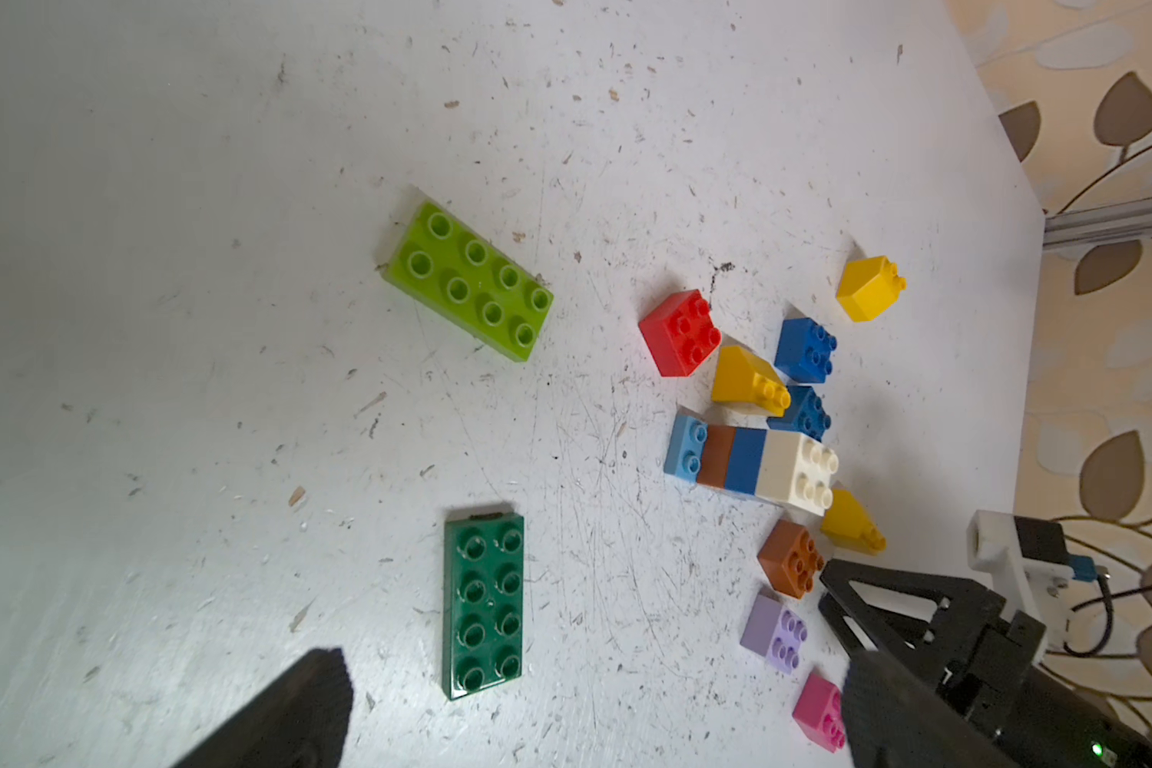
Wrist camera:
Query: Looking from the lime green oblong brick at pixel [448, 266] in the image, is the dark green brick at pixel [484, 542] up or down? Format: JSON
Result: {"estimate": "down"}
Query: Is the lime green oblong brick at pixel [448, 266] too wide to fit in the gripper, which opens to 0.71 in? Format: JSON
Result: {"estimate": true}
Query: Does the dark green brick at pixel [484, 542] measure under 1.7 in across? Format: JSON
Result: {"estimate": true}
